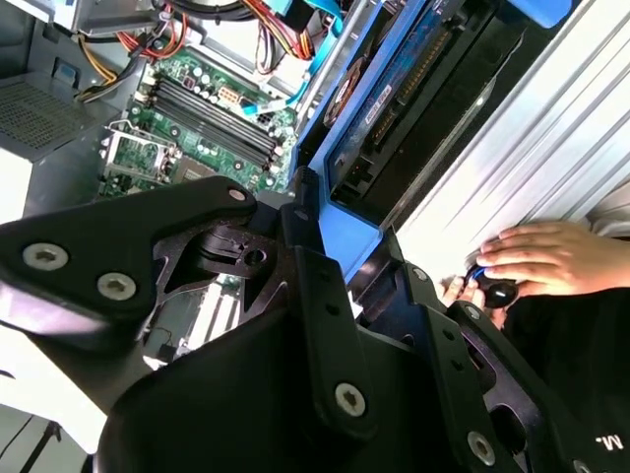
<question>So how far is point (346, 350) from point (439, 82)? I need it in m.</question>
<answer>About 0.097 m.</answer>
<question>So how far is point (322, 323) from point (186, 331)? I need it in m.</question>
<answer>About 0.393 m.</answer>
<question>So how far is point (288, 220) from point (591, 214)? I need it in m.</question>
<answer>About 0.511 m.</answer>
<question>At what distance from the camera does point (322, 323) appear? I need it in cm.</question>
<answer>About 7.8 cm.</answer>
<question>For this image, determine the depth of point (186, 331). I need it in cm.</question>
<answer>About 43.3 cm.</answer>
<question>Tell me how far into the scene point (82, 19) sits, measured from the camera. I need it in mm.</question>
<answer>About 244 mm.</answer>
